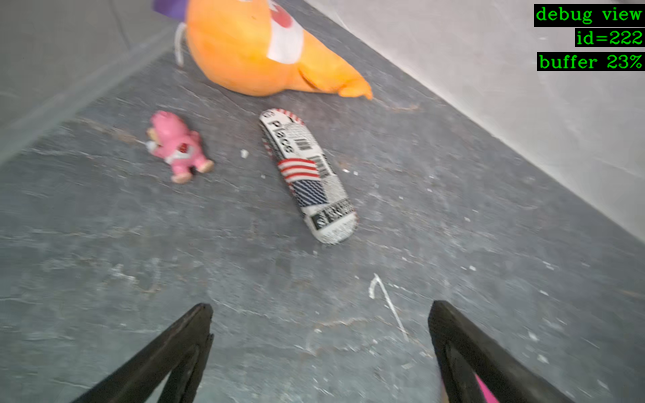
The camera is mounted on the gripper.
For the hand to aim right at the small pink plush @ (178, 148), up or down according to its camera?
In image space, the end effector points at the small pink plush @ (178, 148) after moving up.

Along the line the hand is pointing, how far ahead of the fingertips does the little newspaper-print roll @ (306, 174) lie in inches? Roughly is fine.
The remaining forward travel before the fingers are even with the little newspaper-print roll @ (306, 174) is 6 in.

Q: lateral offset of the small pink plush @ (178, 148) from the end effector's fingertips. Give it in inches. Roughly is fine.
To be in line with the small pink plush @ (178, 148), the fingertips should slide 5 in to the left.

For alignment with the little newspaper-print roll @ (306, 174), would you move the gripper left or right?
Aligning the TCP with the little newspaper-print roll @ (306, 174) requires a shift to the left.

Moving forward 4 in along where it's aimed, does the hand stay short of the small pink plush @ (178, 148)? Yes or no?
Yes

